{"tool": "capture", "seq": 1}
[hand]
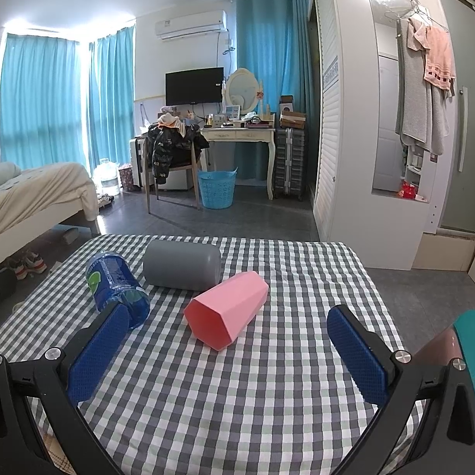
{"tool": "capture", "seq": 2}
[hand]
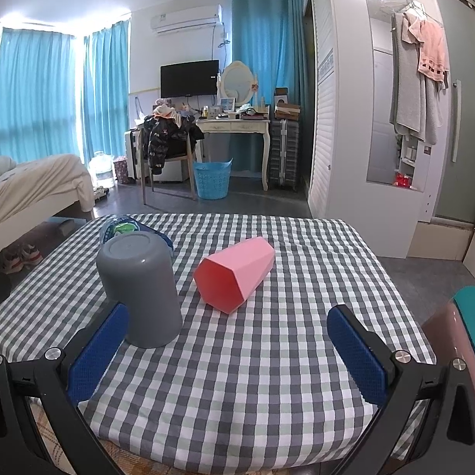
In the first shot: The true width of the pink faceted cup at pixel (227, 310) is 5.8cm.
